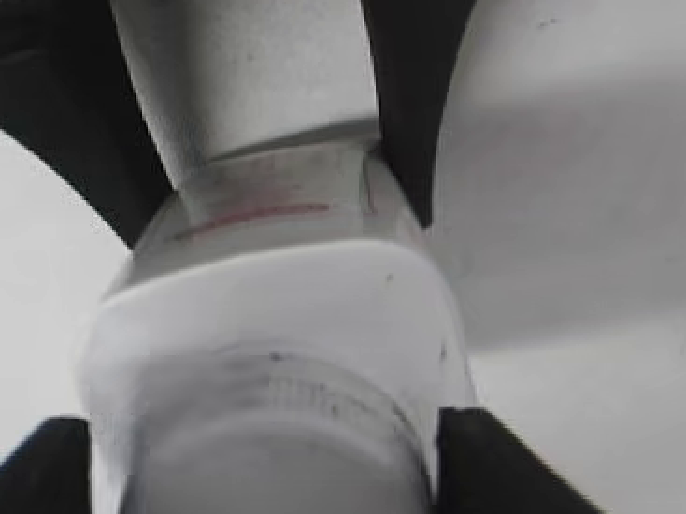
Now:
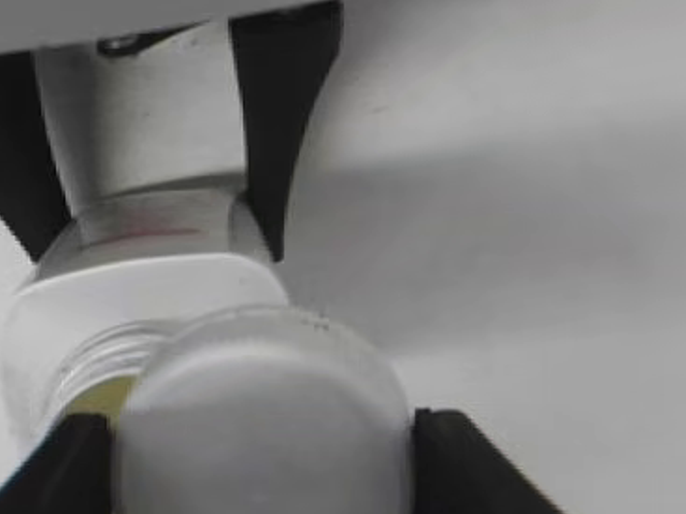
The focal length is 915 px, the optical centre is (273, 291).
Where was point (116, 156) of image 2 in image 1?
[220, 108]
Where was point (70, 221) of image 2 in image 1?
[170, 194]
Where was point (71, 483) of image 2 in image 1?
on the gripper
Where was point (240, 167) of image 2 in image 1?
[372, 112]
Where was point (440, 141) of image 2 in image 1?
[631, 57]
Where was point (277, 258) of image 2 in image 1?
[425, 225]
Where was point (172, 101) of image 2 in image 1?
[285, 36]
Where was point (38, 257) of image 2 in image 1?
[133, 245]
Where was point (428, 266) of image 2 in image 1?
[618, 219]
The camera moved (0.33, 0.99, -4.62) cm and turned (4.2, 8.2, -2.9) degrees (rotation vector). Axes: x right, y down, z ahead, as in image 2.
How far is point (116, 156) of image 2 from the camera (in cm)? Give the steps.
Same point in image 1: (220, 108)
Lens distortion: small
Without the rotation = (220, 108) rotated by (-4.2, -8.2, 2.9) degrees = (96, 169)
Disparity in x = 96 - 116 = -20 px
Pixels from centre = 96 - 273 = -177 px
Depth = (focal length * move right - pixels from centre * move ahead) / disparity = (915 * 0.33 - (-177) * (-4.62)) / (-20) = (301.95 - 817.74) / (-20) = -515.79 / (-20) = 25.8 cm
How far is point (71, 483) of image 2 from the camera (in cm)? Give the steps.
Same point in image 1: it moves with the camera, so can't triangulate
Estimated depth ≈ 9.9 cm
